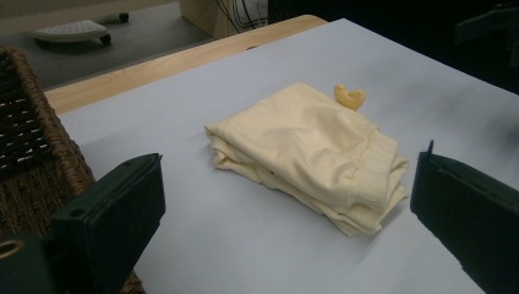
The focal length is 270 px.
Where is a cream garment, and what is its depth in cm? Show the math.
Location: (305, 146)
Endpoints: (236, 113), (402, 198)
Span in the image = √((402 − 236)² + (198 − 113)²) = 186 px
Actual span ≈ 19.6 cm
Depth = focal length × actual span / span in the image = 270 × 19.6 / 186 = 28.5 cm
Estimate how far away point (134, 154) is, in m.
0.302
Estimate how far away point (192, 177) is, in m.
0.288
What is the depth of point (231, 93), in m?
0.395
